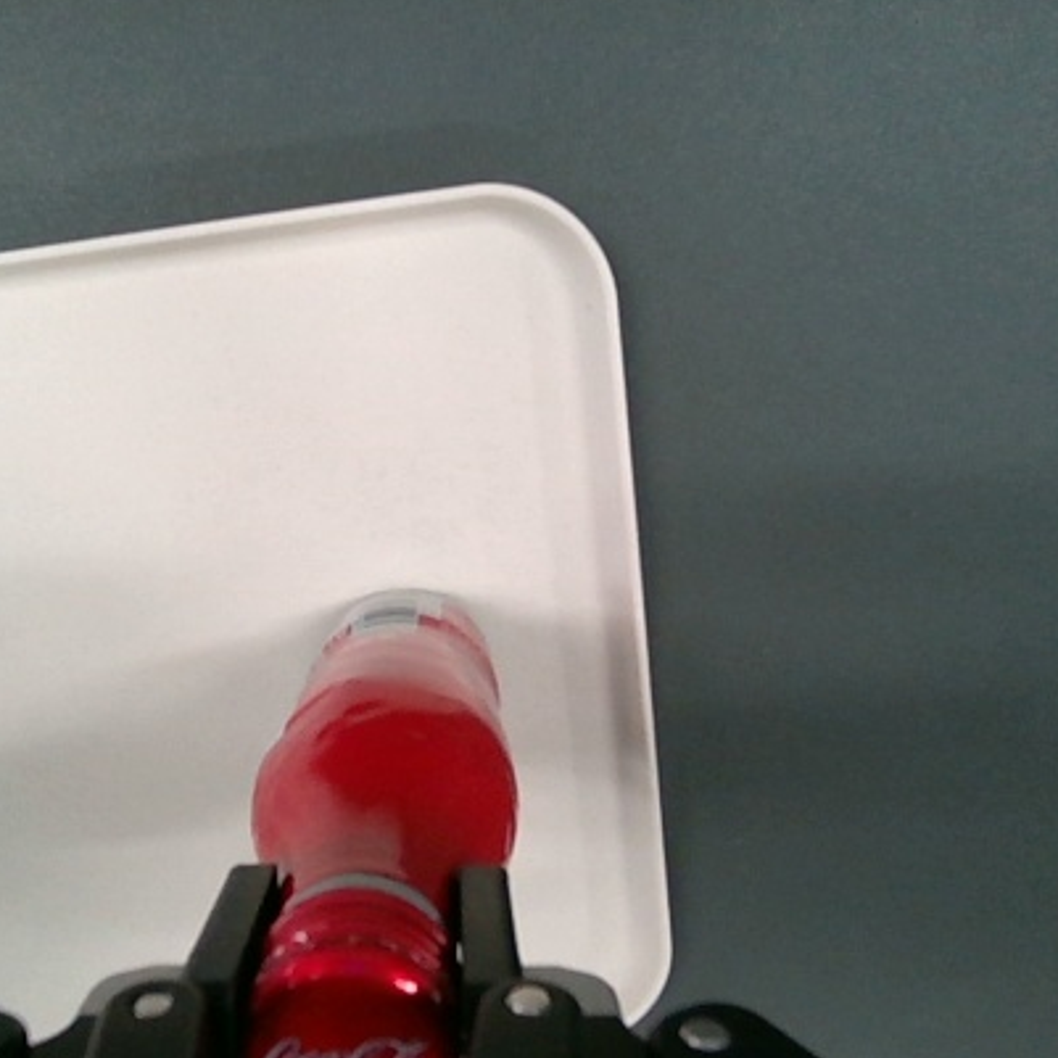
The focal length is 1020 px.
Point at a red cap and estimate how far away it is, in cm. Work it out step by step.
Location: (349, 1035)
Edge pixels: (251, 1021), (452, 1021)
Apparent span = 452 - 251 = 201 px
Real span ≈ 2.4 cm
Depth = focal length × real span / apparent span = 1020 × 2.4 / 201 = 12.2 cm
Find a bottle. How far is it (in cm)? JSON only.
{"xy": [386, 790], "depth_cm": 17.0}
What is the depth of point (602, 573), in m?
0.292
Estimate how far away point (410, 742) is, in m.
0.181
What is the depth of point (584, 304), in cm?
27.4
